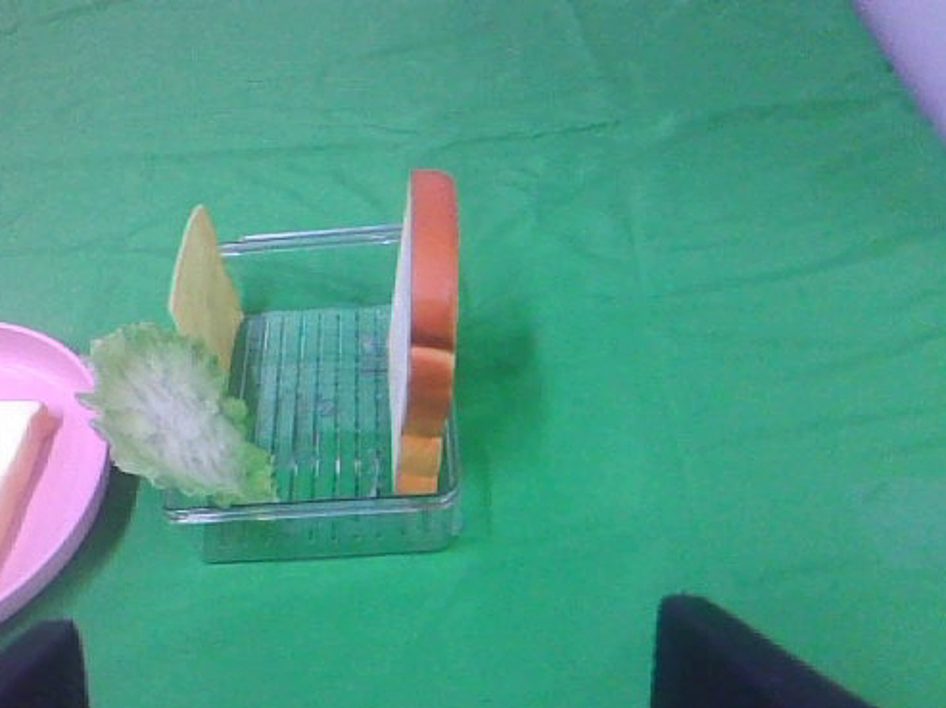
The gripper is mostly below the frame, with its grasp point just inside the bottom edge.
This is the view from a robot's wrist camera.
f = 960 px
[request] Which way must you shift to be aligned with the lettuce at pixel (169, 421): left or right?
[reply] left
[request] Distance of the lettuce at pixel (169, 421) from the lens, in m?
[reply] 0.433 meters
